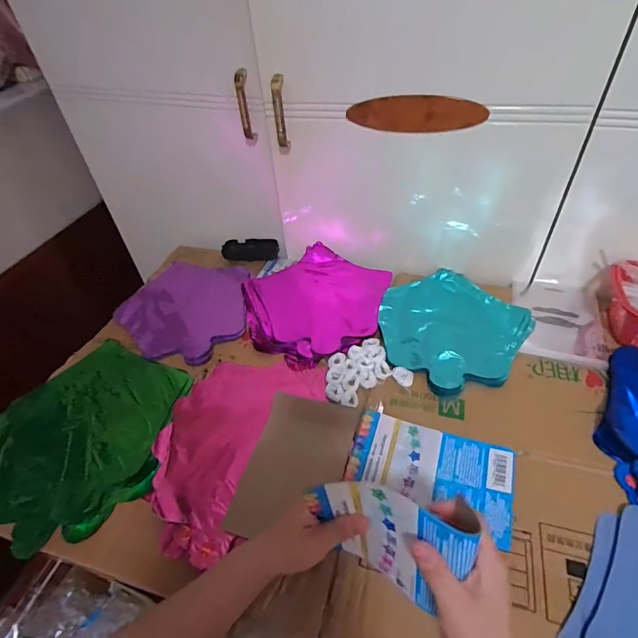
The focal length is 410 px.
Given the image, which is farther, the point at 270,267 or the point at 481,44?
the point at 270,267

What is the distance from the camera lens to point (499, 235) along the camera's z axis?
2.262 feet

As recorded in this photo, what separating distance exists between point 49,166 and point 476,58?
1090 millimetres

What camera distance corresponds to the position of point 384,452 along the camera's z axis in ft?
1.637

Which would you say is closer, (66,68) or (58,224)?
(66,68)

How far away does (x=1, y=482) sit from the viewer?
52.2cm

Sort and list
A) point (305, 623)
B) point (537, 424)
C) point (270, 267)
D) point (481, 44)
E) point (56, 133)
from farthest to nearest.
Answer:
1. point (56, 133)
2. point (270, 267)
3. point (481, 44)
4. point (537, 424)
5. point (305, 623)

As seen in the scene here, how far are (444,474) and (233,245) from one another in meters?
0.587

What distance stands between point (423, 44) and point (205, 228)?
2.599ft

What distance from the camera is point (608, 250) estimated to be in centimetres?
66.1

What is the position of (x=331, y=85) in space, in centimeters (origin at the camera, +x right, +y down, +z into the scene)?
(1.8, -34.8, 60.9)

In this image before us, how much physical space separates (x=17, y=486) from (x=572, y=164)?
2.826ft

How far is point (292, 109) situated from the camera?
0.619m

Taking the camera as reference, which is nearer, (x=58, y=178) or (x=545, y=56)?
(x=545, y=56)

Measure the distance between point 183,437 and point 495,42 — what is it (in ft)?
2.311

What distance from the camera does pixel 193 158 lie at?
1.102 metres

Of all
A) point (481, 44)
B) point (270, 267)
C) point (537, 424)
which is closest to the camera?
point (537, 424)

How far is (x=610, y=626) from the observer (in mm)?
385

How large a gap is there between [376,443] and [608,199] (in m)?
0.494

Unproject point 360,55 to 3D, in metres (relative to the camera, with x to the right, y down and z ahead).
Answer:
(0.061, -0.383, 0.592)

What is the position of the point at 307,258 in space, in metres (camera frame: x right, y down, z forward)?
(-0.023, -0.119, 0.804)

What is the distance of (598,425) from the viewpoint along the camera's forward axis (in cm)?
51.6

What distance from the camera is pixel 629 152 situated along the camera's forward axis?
0.552 metres
